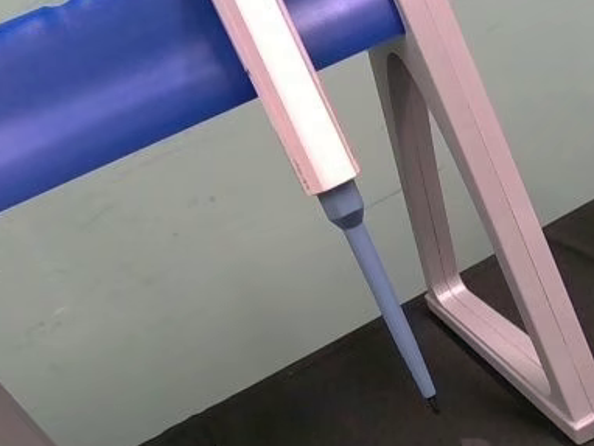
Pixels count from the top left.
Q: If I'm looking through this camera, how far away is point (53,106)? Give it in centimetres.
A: 26.1 centimetres.
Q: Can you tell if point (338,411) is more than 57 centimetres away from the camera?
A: No.
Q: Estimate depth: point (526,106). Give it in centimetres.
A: 74.1 centimetres.
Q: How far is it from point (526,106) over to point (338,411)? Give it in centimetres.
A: 52.2 centimetres.
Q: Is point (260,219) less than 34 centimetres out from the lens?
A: No.
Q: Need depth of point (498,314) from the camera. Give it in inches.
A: 14.6 inches.
